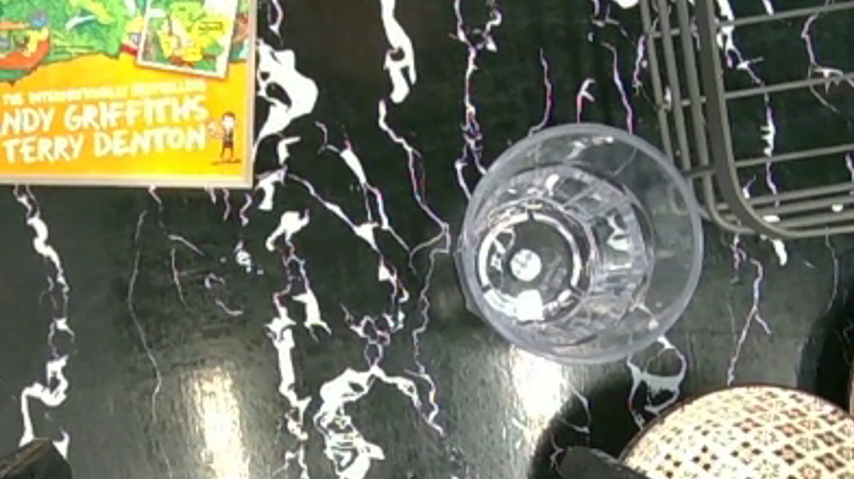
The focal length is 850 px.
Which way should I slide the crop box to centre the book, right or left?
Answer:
left
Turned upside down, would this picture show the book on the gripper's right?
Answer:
yes
